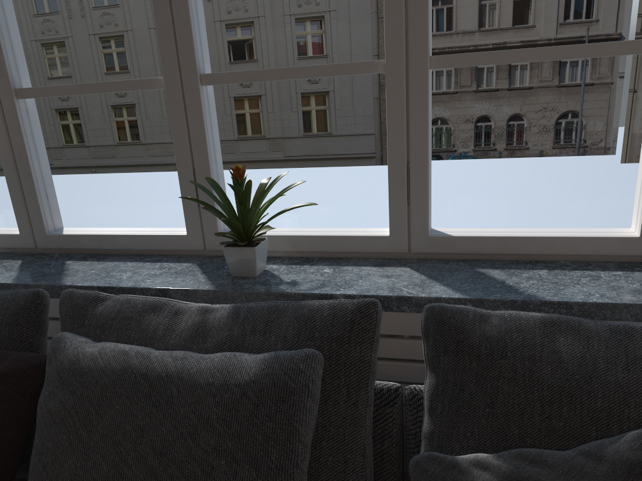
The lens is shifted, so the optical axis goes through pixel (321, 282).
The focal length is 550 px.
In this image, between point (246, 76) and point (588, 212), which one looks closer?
point (246, 76)

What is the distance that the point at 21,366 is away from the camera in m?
1.29

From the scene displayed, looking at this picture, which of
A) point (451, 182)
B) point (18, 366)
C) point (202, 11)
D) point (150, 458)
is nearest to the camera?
point (150, 458)

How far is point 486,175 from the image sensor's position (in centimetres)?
4893

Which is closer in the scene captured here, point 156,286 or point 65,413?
point 65,413

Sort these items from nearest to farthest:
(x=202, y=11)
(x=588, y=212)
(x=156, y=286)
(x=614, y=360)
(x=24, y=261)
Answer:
(x=614, y=360) → (x=156, y=286) → (x=24, y=261) → (x=202, y=11) → (x=588, y=212)

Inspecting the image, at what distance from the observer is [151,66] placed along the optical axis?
187 feet

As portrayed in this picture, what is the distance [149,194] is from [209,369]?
55.8m

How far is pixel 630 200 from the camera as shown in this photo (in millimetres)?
39733

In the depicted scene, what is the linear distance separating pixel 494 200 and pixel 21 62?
113 ft

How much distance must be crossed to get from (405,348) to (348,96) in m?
56.4

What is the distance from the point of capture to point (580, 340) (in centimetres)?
107

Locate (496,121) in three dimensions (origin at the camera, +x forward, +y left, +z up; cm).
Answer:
(5141, -1625, 1488)

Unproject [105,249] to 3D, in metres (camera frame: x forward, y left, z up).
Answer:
(2.00, 0.78, 0.12)

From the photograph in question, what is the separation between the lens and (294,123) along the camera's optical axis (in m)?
56.7

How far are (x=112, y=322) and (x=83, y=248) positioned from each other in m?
0.80

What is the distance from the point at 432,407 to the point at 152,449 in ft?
1.89

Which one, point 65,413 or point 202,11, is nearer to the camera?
point 65,413

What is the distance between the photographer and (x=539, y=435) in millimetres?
1032

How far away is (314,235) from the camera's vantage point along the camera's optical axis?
1765 mm

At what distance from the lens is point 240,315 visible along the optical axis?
4.20ft

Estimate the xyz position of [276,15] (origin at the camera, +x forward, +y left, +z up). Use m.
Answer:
(53.74, 4.35, 25.89)

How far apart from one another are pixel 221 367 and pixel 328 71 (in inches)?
36.6
